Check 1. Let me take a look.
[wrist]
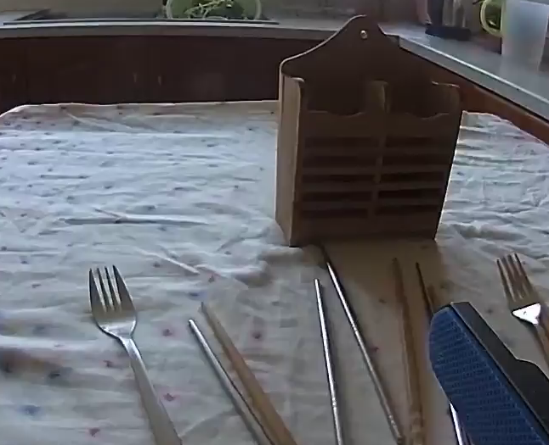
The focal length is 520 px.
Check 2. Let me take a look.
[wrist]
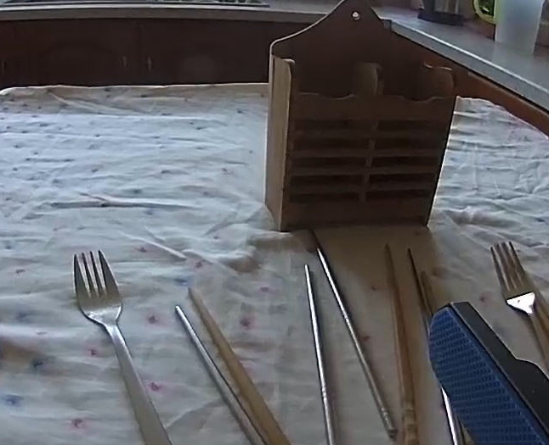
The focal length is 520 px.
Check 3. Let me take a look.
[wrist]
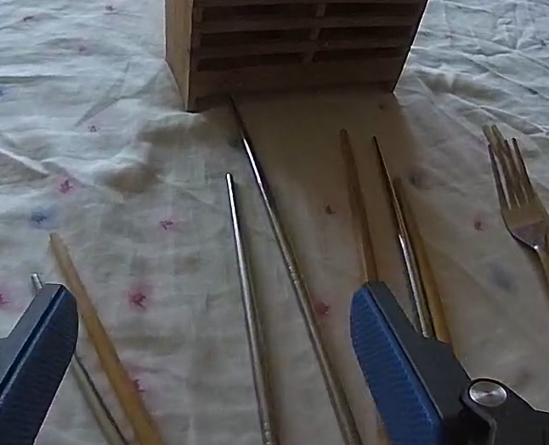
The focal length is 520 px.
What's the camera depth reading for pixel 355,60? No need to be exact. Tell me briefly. Maybe 0.30 m.
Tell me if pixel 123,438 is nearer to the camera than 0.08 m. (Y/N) N.
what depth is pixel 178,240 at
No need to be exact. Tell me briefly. I'd say 0.23 m.
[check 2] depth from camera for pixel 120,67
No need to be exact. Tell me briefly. It's about 1.37 m away.
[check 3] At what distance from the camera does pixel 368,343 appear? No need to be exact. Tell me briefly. Somewhere near 0.11 m.
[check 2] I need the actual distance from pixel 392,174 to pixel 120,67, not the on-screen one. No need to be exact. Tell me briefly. approx 1.14 m
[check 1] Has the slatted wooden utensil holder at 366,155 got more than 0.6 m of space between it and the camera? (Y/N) N.
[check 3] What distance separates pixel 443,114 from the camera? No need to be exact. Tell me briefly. That's 0.33 m.
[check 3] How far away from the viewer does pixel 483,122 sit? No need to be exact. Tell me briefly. Somewhere near 0.33 m.
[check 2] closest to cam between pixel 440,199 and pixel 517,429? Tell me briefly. Pixel 517,429 is closer.
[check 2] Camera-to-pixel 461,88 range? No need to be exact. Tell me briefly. Roughly 1.07 m from the viewpoint.
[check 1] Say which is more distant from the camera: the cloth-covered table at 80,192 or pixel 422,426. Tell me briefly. The cloth-covered table at 80,192, by depth.
